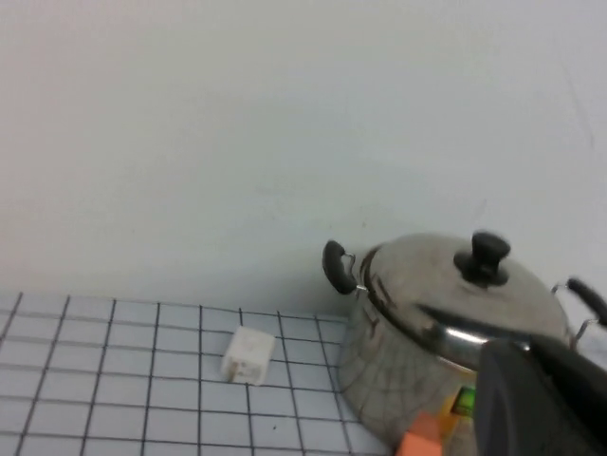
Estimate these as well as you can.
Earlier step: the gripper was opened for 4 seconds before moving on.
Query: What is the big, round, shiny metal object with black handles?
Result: A cooking pot with a lid
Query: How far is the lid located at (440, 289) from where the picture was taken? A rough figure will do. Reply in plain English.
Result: From where the picture was taken, the lid located at (440, 289) is about 526 mm away.
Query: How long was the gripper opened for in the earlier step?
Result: The gripper was opened for 4 seconds.
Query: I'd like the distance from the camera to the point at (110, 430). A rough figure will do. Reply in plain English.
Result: From the lens, the point at (110, 430) is about 494 mm away.
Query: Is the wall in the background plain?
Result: Yes, the wall in the background is plain.
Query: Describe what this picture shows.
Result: A covered silver pot with black handles stands by a pale wall on a white surface with a dark grid, with a small white block to its left and part of a dark gripper at the lower right.
